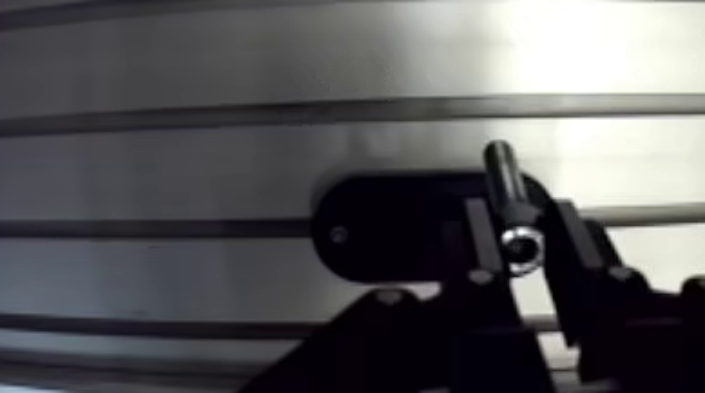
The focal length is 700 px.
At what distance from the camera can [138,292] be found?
1.039 ft

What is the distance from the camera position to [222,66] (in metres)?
0.286

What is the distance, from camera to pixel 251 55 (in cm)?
28.4

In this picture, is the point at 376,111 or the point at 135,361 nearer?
the point at 376,111

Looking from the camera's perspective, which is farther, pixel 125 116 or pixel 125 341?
pixel 125 341

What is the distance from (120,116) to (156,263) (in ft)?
0.226

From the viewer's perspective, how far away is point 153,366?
1.077 feet

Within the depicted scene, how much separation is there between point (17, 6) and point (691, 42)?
0.301 metres

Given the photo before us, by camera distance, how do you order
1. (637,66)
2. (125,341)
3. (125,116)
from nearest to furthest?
(637,66)
(125,116)
(125,341)

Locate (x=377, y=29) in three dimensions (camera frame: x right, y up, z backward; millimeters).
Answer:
(10, 68, -278)

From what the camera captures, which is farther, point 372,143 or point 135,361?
point 135,361

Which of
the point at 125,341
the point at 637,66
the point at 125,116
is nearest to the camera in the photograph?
the point at 637,66

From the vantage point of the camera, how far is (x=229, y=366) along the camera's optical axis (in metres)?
0.325

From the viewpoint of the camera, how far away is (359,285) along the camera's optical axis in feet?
1.005

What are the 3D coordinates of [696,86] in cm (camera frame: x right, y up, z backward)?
(14.9, 4.7, -27.2)

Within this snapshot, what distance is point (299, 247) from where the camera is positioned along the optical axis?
304 mm

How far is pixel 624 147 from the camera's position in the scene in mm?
282

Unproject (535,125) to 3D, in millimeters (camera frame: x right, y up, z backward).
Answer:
(76, 29, -283)

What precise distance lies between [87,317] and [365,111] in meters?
0.170

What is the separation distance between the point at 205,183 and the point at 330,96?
67 mm

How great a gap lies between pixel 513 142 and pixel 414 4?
0.071 m

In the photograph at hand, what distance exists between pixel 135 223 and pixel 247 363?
0.276 ft

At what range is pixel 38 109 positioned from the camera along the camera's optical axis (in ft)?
0.975
